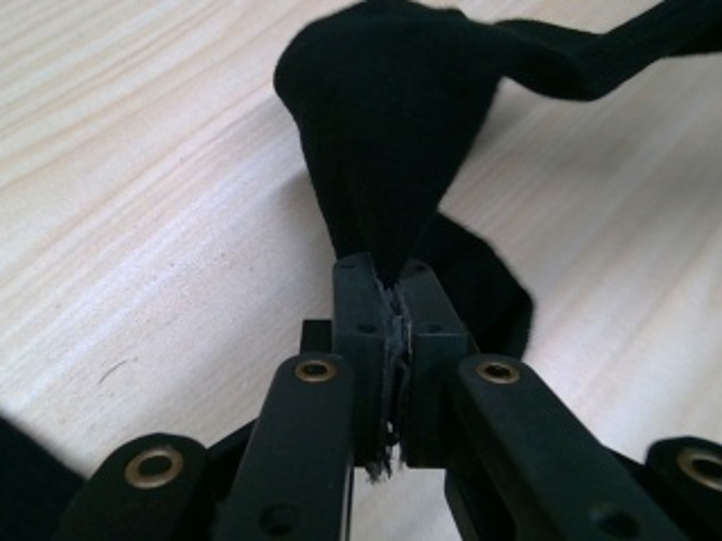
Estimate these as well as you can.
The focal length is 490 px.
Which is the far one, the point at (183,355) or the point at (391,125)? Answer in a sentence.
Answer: For the point at (183,355) versus the point at (391,125), the deeper object is the point at (183,355).
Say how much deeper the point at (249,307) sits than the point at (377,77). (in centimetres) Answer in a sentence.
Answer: Taking the point at (377,77) as the reference, the point at (249,307) is farther away by 4.8 centimeters.
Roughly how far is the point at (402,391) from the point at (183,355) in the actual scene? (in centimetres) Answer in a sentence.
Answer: The point at (402,391) and the point at (183,355) sit about 8.0 centimeters from each other.
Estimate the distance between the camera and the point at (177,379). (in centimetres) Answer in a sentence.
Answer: The photo places the point at (177,379) at a depth of 13.6 centimeters.
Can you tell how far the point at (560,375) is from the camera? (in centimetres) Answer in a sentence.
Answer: The camera sees the point at (560,375) at a depth of 15.2 centimeters.
